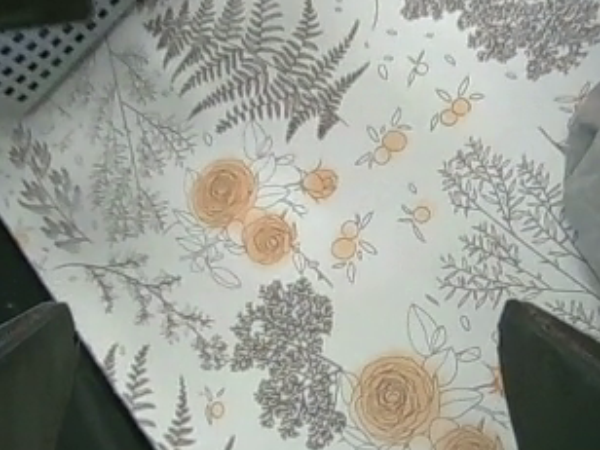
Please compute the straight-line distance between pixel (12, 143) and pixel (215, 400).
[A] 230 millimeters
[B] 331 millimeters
A

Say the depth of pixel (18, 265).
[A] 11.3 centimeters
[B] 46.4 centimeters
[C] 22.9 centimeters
B

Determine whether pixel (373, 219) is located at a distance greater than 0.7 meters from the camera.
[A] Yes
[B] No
B

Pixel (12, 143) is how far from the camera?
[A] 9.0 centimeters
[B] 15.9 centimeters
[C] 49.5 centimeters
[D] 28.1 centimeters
C

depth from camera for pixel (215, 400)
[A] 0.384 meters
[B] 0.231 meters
A

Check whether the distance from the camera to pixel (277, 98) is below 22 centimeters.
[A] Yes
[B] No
B

